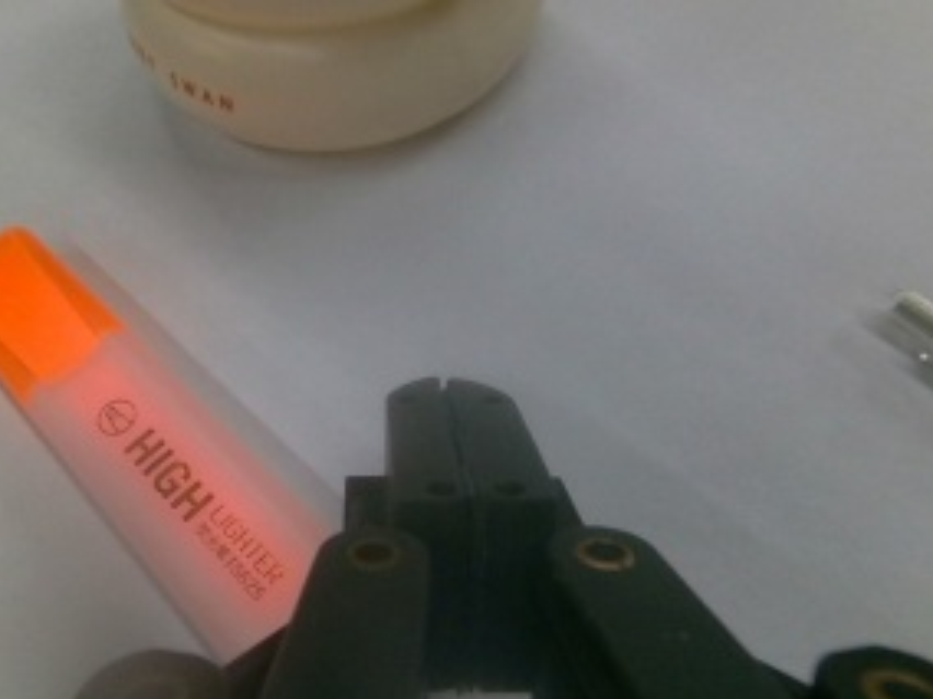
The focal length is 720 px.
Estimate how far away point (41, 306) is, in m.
0.136
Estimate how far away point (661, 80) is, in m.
0.172
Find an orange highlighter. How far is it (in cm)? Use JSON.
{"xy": [129, 431], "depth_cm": 12.3}
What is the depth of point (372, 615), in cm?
6.1
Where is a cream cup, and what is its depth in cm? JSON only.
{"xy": [326, 63], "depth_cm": 14.3}
